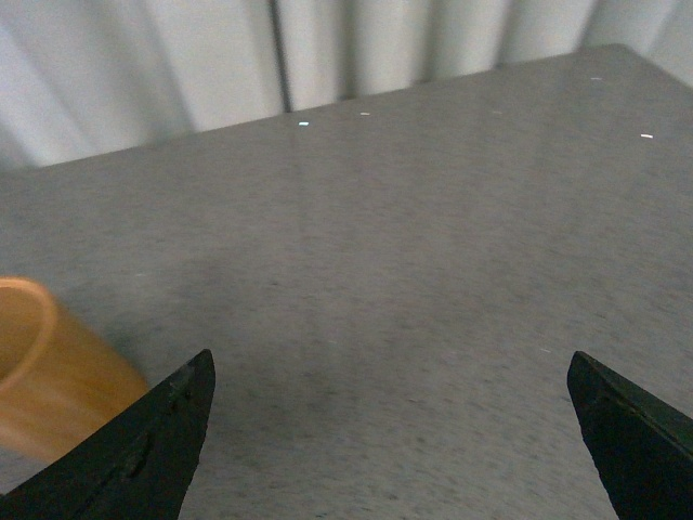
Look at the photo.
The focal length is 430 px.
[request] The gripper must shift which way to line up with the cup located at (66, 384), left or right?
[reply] left
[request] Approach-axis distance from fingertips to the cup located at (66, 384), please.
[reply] Looks like 9.3 cm.
